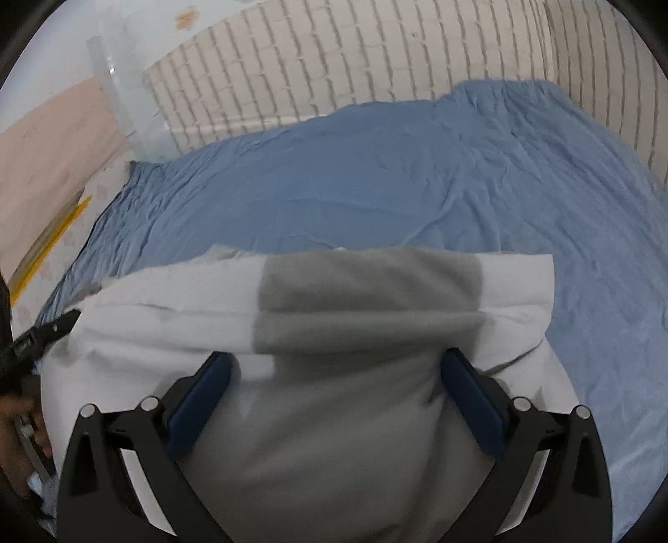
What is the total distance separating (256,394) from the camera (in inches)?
4.24

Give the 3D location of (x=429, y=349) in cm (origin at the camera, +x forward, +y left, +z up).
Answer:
(11.4, -4.4, -3.4)

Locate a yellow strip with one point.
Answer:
[50, 242]

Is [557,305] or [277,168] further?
[277,168]

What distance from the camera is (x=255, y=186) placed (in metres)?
0.535

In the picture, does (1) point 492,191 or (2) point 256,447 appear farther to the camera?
(1) point 492,191

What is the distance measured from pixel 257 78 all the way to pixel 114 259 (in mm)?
835

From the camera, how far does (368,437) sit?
9.7cm

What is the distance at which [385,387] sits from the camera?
11.1 centimetres

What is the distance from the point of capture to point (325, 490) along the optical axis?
82 mm

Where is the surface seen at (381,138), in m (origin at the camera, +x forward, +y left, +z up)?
(0.573, -0.112, 0.346)

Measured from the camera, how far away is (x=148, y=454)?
40 millimetres

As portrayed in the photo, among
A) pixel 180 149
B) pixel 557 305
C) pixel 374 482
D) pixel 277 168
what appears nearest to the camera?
pixel 374 482

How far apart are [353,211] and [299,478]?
376mm

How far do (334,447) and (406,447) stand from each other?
3.2 centimetres

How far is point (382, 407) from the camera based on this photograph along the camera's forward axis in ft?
0.347

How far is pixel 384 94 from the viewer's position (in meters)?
0.793

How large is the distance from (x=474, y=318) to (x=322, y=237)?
0.301 m
